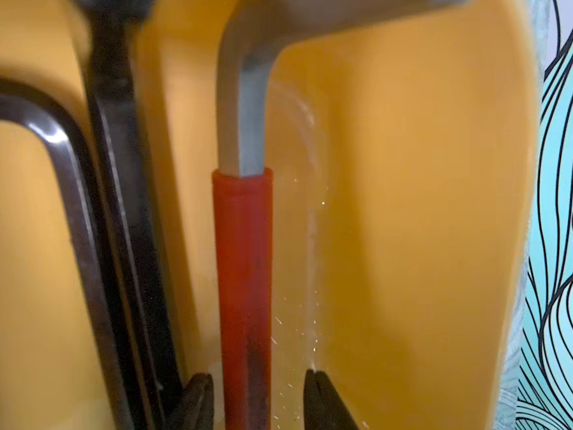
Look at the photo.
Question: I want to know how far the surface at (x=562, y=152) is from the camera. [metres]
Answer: 0.333 m.

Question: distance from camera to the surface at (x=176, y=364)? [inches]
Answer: 4.1 in.

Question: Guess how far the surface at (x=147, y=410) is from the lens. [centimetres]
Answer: 10.3 cm.

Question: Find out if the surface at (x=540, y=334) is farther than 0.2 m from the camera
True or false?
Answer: True.

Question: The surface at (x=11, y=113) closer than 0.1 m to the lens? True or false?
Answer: True.

